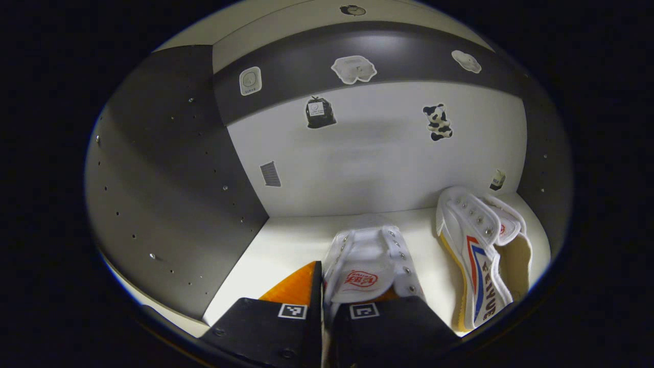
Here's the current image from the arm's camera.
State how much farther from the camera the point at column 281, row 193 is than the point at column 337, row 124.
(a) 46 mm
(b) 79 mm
(b) 79 mm
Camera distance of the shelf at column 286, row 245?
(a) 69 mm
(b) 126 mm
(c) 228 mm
(c) 228 mm
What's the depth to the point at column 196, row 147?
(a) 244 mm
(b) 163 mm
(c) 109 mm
(b) 163 mm
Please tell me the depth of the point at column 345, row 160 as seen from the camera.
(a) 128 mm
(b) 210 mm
(b) 210 mm
